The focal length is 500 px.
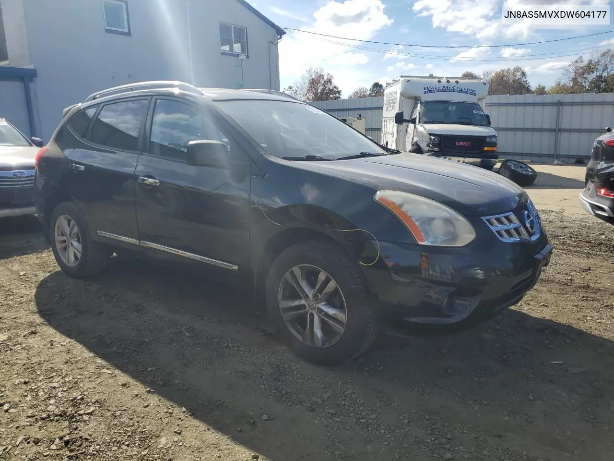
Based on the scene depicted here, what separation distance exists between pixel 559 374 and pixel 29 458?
9.93ft

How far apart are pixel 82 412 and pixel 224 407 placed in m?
0.78

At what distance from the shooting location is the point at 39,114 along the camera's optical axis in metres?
13.9

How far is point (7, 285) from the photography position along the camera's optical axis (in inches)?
194

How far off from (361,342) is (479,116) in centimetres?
1191

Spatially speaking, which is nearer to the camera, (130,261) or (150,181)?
(150,181)

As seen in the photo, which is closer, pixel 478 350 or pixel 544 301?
pixel 478 350

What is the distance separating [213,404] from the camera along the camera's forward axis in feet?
9.37

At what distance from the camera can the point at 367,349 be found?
10.8 ft

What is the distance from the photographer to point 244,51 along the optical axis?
19.8 metres

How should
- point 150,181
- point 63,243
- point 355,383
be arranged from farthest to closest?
point 63,243 > point 150,181 > point 355,383

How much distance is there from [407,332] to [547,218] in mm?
5676

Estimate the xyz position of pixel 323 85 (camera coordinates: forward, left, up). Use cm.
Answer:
(4972, -166, 1449)

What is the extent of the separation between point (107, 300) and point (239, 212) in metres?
1.84

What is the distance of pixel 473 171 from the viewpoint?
3.74 meters

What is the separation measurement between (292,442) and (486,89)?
13.4m

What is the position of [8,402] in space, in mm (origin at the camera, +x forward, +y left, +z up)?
(2881, 1733, -995)

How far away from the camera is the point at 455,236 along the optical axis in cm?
283

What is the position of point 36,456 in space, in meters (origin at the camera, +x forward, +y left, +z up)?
(2.43, 1.33, -1.11)

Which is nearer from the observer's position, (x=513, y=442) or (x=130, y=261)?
(x=513, y=442)

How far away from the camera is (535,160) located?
2036cm

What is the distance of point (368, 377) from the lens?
312 cm

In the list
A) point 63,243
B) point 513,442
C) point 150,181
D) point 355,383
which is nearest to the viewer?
point 513,442
